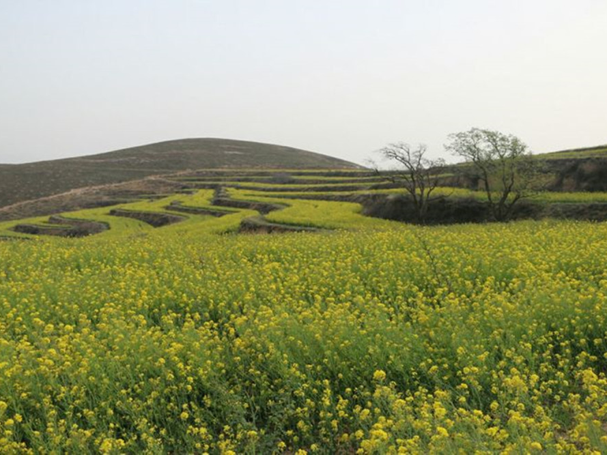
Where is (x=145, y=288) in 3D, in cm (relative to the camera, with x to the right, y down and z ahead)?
(-424, 165, 1277)

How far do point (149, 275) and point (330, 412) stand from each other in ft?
31.3

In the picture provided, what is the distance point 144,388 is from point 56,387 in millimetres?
1350

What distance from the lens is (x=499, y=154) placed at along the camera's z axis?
3030cm

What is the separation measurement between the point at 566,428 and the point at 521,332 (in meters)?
2.49

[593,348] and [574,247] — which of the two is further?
[574,247]

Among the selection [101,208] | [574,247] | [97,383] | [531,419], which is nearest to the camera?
[531,419]

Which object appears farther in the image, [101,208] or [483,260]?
[101,208]

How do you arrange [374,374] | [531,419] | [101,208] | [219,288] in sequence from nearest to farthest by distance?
1. [531,419]
2. [374,374]
3. [219,288]
4. [101,208]

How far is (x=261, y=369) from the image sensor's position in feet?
26.0

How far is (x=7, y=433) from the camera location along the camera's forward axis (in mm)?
5735

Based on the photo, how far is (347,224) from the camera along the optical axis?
102 feet

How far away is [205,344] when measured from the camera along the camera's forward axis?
8162 millimetres

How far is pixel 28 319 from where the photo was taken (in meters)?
11.0

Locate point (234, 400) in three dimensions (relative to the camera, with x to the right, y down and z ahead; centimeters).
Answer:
(-98, 247, 678)

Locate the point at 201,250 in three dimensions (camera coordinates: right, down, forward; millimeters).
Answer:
(-4173, 925, 19546)

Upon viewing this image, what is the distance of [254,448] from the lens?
5334 millimetres

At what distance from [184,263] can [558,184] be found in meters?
27.5

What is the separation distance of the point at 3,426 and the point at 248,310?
16.4 feet

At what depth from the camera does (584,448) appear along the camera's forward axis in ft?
14.8

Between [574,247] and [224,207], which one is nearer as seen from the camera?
[574,247]

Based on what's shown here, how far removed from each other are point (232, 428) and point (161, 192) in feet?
242

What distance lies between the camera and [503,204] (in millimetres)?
29113
